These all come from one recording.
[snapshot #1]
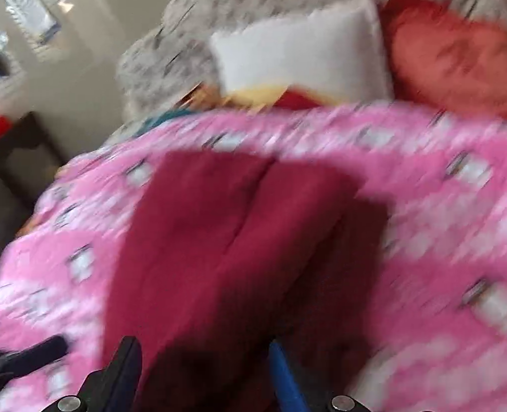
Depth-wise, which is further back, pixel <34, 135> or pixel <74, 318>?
Pixel <34, 135>
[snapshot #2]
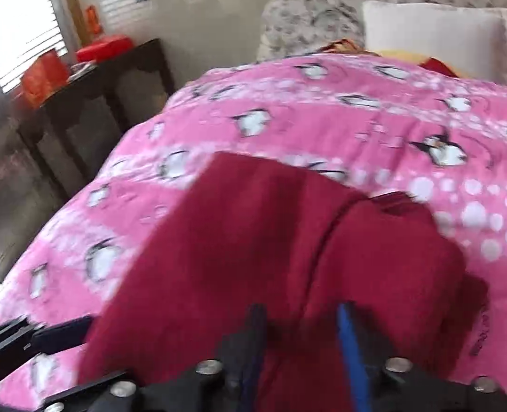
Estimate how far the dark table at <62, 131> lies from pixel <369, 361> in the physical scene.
1626mm
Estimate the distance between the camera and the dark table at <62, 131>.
1242mm
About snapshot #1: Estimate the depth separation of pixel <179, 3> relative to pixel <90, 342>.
504mm
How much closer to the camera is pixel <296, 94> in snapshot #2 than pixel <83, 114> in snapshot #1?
1110mm
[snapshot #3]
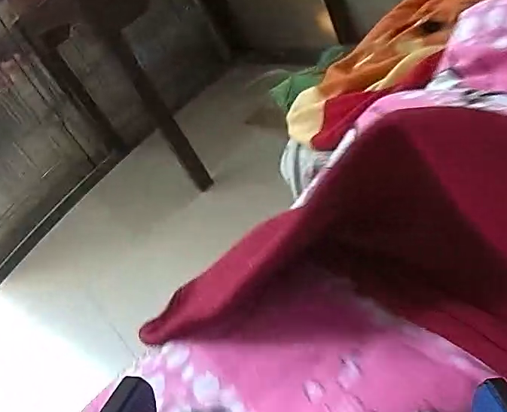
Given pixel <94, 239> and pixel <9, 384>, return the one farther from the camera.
Pixel <94, 239>
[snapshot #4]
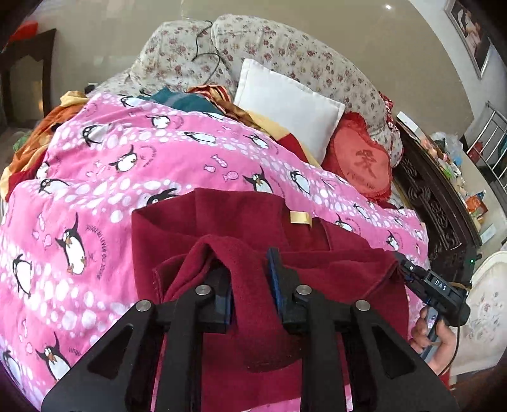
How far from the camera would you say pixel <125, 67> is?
694mm
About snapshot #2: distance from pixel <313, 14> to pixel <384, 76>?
598mm
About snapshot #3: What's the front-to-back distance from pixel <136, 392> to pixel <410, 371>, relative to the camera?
73mm
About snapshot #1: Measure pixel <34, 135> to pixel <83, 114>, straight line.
405mm
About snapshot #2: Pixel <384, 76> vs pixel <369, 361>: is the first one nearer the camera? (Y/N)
N
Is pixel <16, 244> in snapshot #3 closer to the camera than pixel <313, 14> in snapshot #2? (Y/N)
N
